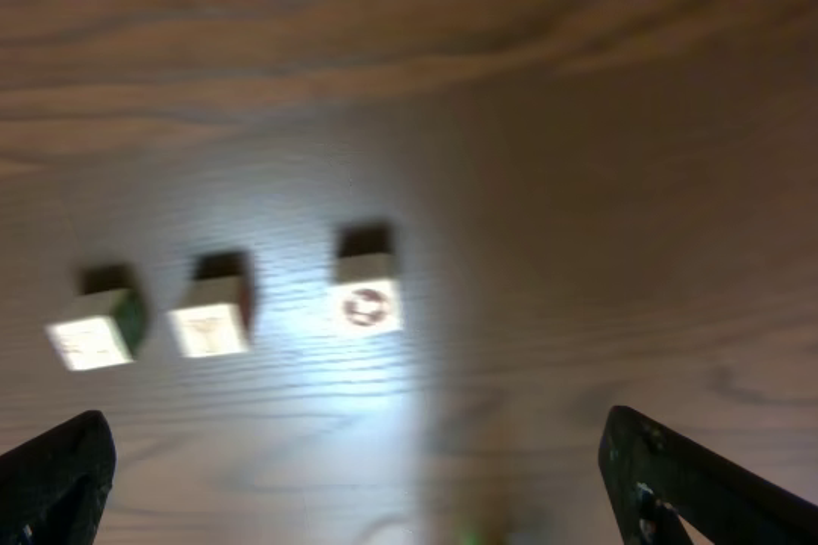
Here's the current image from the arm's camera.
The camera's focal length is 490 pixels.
If a cursor that belongs on the white-faced block @ column 367, row 302 sat on the pale block @ column 97, row 330 instead, which way would it be off, left or right?
Left
In which direction, leftward or rightward from the camera, would a sideways sweep of the pale block @ column 97, row 330 bring it into contact with the white-faced block @ column 367, row 302?
Rightward
